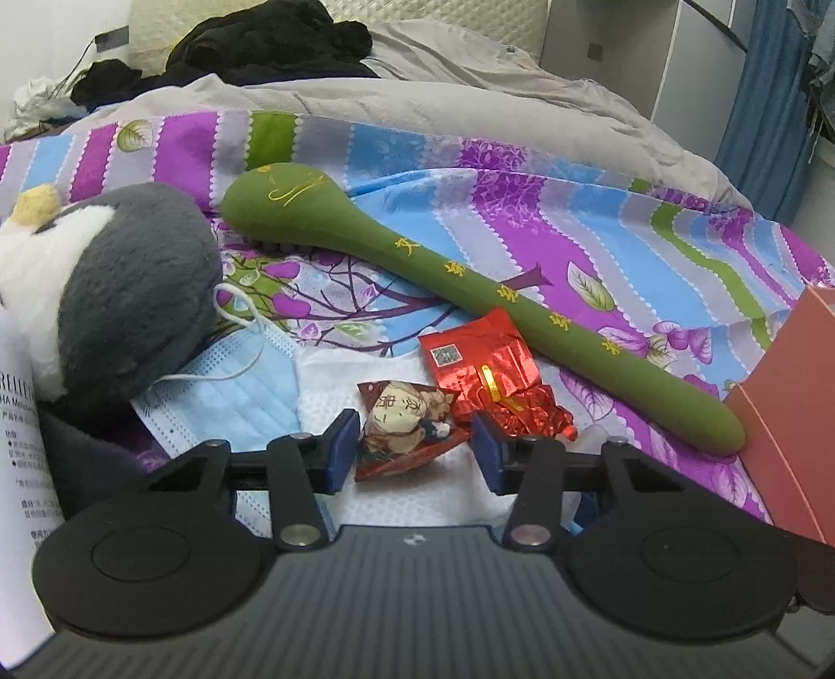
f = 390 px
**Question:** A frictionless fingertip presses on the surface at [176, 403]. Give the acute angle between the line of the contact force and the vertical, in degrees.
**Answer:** about 36 deg

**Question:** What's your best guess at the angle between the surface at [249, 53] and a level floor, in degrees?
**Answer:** about 60 deg

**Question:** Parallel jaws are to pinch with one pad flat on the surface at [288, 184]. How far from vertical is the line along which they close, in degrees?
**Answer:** about 7 deg

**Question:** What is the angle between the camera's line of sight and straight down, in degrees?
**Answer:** about 43 deg

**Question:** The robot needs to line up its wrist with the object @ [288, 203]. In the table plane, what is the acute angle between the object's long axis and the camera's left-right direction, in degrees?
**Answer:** about 28 deg

